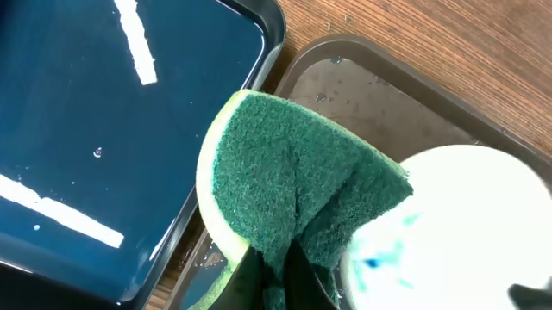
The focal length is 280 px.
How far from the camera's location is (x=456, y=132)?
0.787 ft

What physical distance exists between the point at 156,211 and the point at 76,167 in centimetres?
6.6

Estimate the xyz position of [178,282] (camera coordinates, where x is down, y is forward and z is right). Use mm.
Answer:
(104, 227, -81)

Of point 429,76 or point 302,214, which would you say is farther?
point 429,76

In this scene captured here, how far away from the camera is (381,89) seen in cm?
22.5

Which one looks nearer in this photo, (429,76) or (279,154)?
(279,154)

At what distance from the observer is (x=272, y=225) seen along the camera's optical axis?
0.09 meters

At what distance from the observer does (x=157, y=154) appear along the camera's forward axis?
21.2 cm

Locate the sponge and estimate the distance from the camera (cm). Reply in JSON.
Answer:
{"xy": [293, 180], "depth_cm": 9.2}

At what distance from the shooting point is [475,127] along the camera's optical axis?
0.771 feet

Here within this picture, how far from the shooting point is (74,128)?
0.662 ft

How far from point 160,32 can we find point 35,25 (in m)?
0.08

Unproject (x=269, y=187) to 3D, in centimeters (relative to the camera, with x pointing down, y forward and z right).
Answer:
(1.0, 8.9, -0.2)

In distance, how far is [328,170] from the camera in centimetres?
9.5

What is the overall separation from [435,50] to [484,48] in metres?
0.04

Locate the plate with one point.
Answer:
(467,232)

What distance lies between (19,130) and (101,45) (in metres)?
0.09

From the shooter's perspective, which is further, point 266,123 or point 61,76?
point 61,76

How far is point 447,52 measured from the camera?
231 mm
